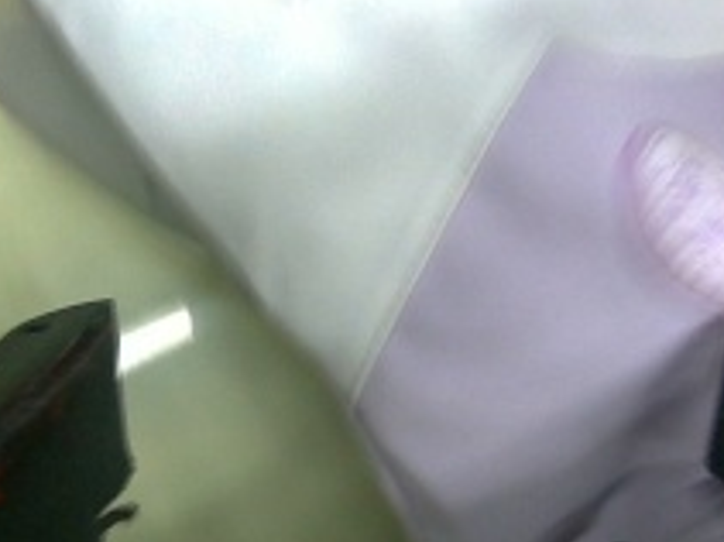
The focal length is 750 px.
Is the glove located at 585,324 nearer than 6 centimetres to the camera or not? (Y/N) N
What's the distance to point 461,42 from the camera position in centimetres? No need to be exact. roughly 10 centimetres
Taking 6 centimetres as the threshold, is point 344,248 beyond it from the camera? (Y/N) Y
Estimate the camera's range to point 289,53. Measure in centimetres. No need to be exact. roughly 10 centimetres
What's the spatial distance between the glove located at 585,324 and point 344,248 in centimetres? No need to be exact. roughly 3 centimetres
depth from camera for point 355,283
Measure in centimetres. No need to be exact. roughly 10 centimetres
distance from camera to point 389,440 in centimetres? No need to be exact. roughly 10 centimetres
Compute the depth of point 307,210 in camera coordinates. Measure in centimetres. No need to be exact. roughly 10 centimetres
